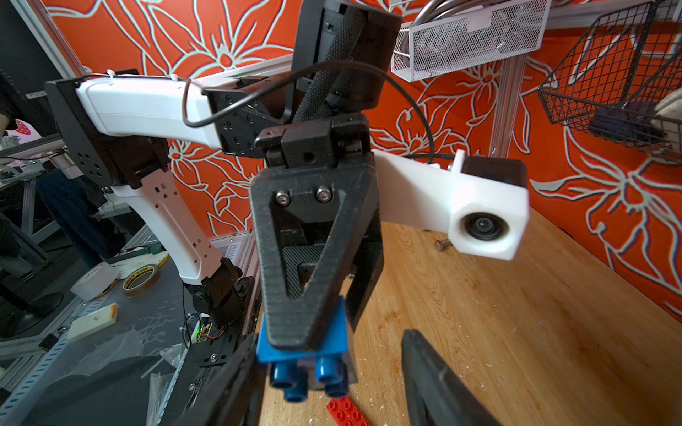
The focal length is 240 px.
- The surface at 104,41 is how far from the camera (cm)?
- 54.1 centimetres
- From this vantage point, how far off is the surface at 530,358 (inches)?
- 14.6 inches
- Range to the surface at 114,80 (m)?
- 0.266 metres
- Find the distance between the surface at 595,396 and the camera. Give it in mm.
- 324 millimetres
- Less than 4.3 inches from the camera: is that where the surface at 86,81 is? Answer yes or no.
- no
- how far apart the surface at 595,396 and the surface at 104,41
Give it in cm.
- 107.9 centimetres
